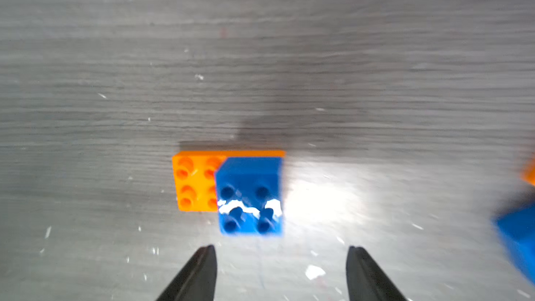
remaining stroke from the fingertips to the blue square brick at (250, 197): 2.3 cm
the blue square brick at (250, 197) lateral side vs the fingertips: left
up-down alignment to the blue square brick at (250, 197), tool frame: up: 0.7 cm
